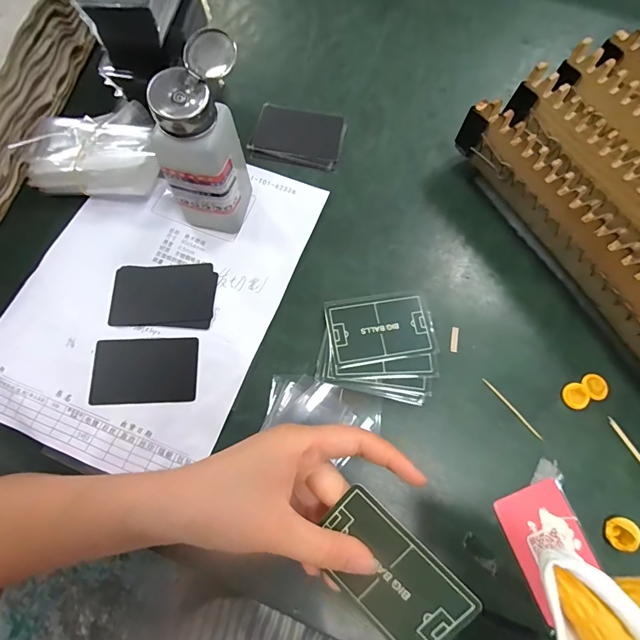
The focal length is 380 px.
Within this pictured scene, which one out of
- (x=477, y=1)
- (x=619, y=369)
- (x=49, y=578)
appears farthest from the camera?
(x=49, y=578)

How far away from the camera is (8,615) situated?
3.005ft

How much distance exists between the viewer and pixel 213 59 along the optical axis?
0.802 feet

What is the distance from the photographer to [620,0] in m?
0.47

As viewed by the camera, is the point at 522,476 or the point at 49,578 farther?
the point at 49,578

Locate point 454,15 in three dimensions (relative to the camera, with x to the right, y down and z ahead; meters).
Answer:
(0.159, -0.361, 0.453)

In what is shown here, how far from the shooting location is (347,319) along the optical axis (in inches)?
12.78

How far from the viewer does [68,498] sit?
0.23 metres

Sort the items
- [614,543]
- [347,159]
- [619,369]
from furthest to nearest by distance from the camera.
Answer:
1. [347,159]
2. [619,369]
3. [614,543]

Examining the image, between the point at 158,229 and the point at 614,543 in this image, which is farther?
the point at 158,229

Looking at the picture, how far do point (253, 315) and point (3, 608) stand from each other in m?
1.17

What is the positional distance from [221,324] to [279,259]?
7.9cm

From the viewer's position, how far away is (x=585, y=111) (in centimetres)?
31.1

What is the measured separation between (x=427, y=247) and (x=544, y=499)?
0.23 metres

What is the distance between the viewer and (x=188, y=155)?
269mm

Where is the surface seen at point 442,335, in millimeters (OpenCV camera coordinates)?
(106, 13, 329)

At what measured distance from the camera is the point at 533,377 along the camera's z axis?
324 mm

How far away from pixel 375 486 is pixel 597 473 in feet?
0.58

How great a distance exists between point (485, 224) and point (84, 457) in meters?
0.40

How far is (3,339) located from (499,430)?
417 millimetres

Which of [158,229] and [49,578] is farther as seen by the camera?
[49,578]

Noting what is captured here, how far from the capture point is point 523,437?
30.8 centimetres

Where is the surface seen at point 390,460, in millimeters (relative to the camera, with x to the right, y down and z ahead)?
(41, 81, 221)
